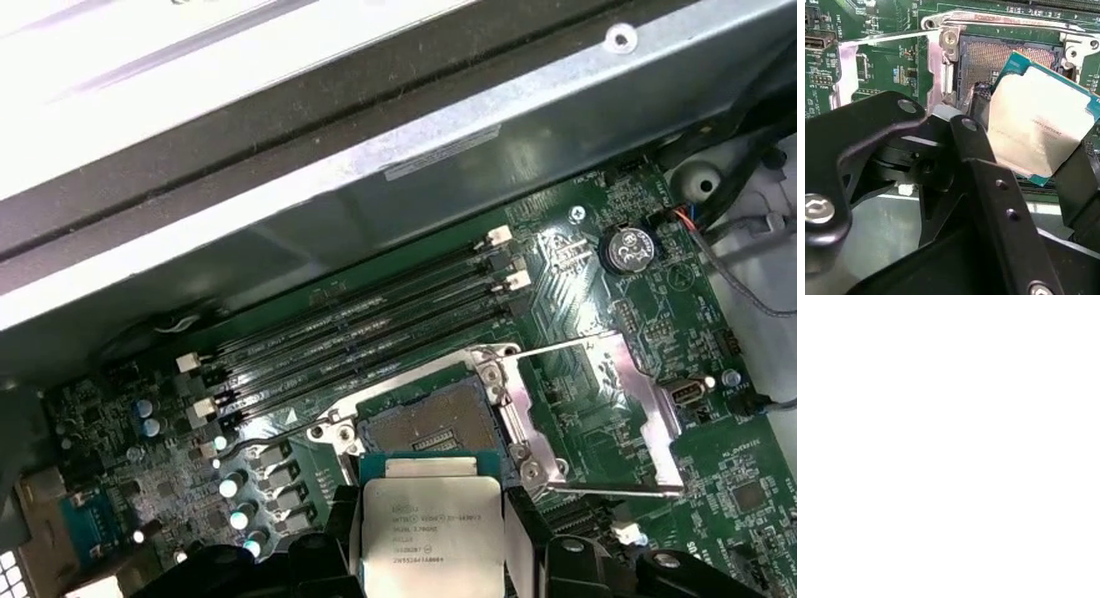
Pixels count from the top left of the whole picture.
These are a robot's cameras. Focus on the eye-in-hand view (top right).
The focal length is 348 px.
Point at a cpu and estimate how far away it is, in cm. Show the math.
Position in the image: (1039, 123)
Opposite edges: (990, 97), (1077, 145)
Apparent span = sqrt((1077 - 990)^2 + (145 - 97)^2) = 99 px
True span: about 4.4 cm
Distance = focal length * true span / apparent span = 348 * 4.4 / 99 = 15.5 cm
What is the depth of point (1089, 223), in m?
0.125
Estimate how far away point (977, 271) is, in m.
0.072
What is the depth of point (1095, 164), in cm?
14.4
